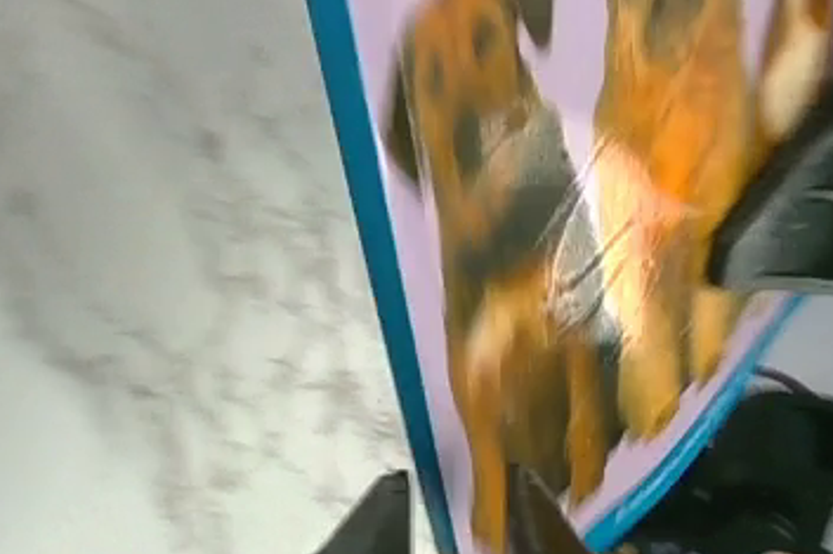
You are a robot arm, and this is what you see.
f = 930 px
Can you tell me the distance from the gripper's fingers to the dogs-cover book at [591, 5]? I need it in inches. Round it.
Answer: Measured at the fingertips, my distance to the dogs-cover book at [591, 5] is 3 inches.
